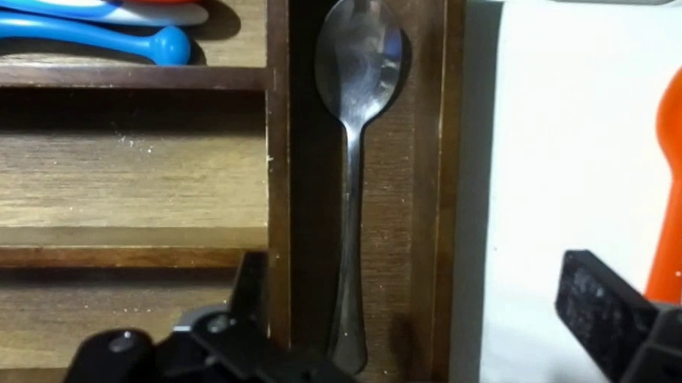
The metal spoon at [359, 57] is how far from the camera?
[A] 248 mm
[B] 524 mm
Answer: A
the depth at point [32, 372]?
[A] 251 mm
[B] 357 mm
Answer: A
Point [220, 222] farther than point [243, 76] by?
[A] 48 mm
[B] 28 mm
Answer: A
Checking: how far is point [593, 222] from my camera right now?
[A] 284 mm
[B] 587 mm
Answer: A
